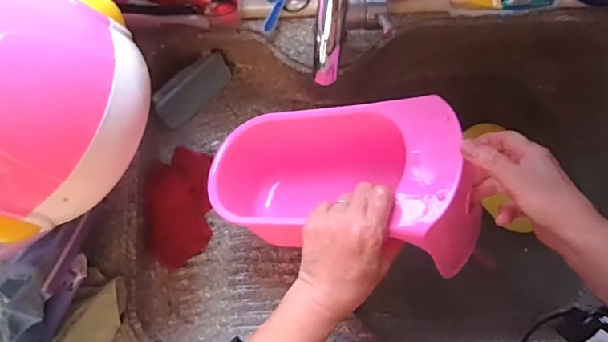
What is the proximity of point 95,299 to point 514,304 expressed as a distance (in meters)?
0.651

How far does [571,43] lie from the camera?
2.402 ft

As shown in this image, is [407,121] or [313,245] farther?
[407,121]

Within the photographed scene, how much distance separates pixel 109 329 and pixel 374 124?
1.442ft

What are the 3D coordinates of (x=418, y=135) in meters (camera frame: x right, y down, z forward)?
(0.118, -0.037, 0.476)

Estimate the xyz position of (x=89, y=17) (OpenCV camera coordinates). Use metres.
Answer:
(-0.192, -0.137, 0.411)

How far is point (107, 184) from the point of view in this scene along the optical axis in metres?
0.421

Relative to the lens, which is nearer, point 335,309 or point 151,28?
point 335,309

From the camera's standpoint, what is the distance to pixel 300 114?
536 millimetres

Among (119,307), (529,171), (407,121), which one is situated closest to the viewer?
(529,171)

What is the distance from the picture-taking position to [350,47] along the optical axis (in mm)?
698

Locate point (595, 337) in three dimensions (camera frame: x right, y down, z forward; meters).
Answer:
(0.249, 0.142, 0.394)

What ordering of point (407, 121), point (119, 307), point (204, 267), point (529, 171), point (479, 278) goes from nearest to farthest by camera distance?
point (529, 171) < point (407, 121) < point (119, 307) < point (204, 267) < point (479, 278)

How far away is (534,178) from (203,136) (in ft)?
1.708

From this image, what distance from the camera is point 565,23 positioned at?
722 mm

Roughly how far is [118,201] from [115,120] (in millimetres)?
298

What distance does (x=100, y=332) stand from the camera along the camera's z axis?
607mm

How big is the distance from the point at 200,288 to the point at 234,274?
2.03 inches

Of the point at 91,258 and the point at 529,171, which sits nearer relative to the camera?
the point at 529,171

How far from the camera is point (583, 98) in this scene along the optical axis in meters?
0.755

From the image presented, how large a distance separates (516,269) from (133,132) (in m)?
0.661

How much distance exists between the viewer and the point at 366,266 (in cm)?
42.0

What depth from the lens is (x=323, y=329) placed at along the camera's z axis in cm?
41.3
